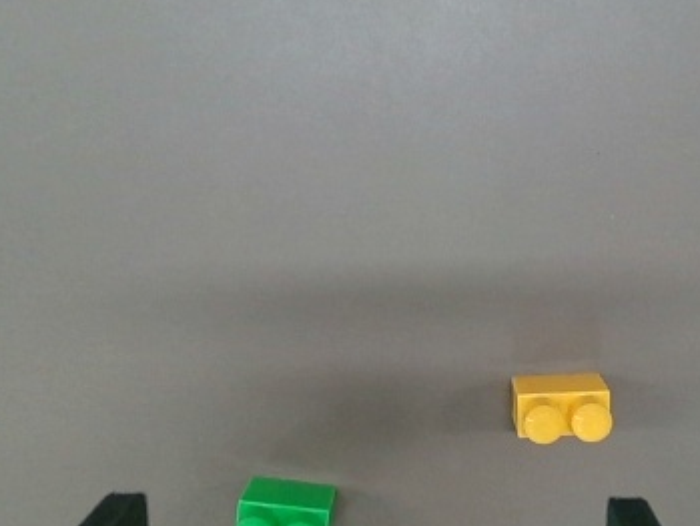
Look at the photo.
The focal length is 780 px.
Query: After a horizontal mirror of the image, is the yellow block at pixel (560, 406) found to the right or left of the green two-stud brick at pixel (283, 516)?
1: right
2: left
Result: 2
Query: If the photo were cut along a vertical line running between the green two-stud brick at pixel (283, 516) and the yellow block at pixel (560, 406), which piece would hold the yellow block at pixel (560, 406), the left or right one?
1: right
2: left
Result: 1
